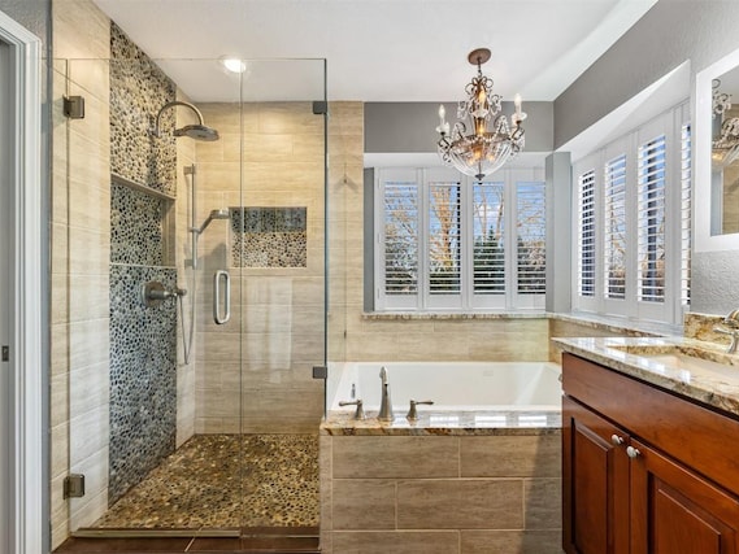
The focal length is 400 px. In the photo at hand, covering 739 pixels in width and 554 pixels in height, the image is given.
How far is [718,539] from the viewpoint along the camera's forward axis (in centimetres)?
88

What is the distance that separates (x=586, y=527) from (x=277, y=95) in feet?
7.88

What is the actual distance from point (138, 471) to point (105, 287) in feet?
3.22

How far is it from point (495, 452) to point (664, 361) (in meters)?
0.70

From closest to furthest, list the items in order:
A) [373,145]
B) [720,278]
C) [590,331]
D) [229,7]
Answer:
[720,278] → [229,7] → [590,331] → [373,145]

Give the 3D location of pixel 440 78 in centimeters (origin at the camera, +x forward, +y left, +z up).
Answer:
(258, -46, 127)

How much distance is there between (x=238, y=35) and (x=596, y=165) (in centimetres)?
239

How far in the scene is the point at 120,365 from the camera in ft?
6.86

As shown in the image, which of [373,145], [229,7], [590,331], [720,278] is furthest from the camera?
[373,145]

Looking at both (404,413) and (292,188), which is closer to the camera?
(404,413)

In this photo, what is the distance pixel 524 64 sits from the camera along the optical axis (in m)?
2.42

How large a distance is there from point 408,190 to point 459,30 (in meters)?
1.27

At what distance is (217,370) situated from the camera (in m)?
2.32

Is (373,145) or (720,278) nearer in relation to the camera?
(720,278)

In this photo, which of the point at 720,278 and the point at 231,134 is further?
the point at 231,134

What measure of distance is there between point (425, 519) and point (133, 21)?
106 inches

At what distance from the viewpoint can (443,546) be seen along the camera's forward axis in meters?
1.64

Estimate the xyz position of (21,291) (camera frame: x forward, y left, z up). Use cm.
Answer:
(162, 139, -6)

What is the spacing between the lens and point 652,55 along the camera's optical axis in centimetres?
192

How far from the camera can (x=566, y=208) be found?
9.89 ft

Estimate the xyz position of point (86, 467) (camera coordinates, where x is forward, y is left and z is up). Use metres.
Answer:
(1.90, 1.33, -0.90)

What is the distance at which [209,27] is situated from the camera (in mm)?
2083

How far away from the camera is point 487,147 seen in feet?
6.84
